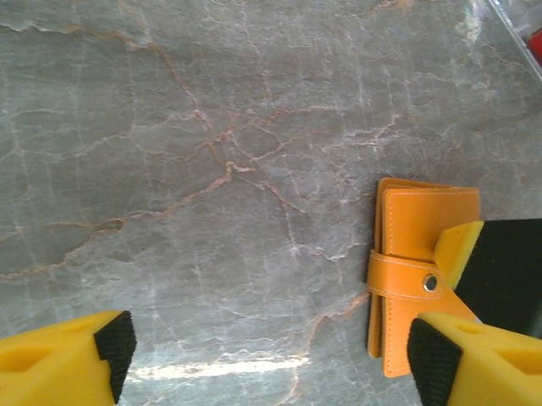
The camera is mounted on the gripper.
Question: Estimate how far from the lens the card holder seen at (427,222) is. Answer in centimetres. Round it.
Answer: roughly 19 cm

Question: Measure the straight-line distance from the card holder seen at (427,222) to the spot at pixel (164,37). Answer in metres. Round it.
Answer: roughly 0.16 m

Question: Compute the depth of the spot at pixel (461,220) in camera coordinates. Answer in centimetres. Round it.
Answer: roughly 19 cm

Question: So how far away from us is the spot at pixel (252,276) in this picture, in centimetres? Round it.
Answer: roughly 17 cm

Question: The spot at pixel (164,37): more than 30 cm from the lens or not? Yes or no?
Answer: no

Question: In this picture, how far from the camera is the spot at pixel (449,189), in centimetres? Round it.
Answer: roughly 19 cm

